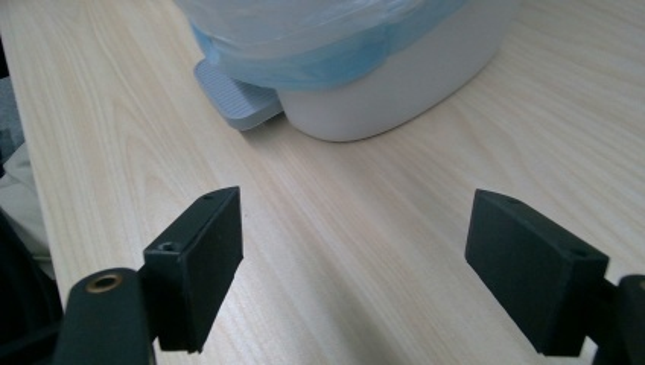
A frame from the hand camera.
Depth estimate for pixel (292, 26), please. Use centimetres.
I'd estimate 12 centimetres.

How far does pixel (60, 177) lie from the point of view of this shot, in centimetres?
23 centimetres.

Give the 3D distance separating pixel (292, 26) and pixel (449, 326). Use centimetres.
Close to 15 centimetres.

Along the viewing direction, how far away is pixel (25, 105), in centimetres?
Pixel (25, 105) sits about 27 centimetres away.

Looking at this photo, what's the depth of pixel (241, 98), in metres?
Roughly 0.20 metres from the viewpoint.

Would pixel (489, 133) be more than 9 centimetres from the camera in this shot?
yes

